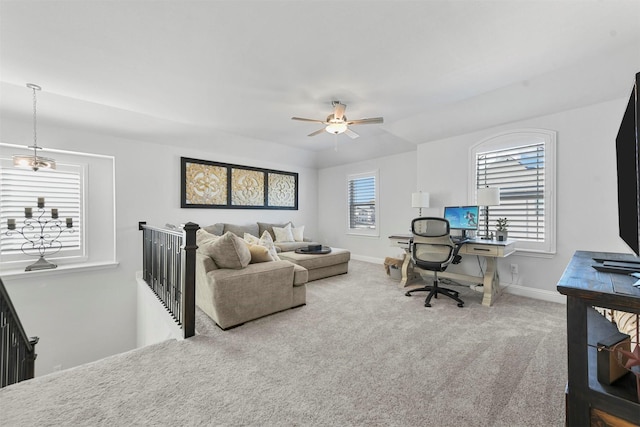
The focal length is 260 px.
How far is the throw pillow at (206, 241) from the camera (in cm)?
294.4
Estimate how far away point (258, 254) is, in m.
3.072
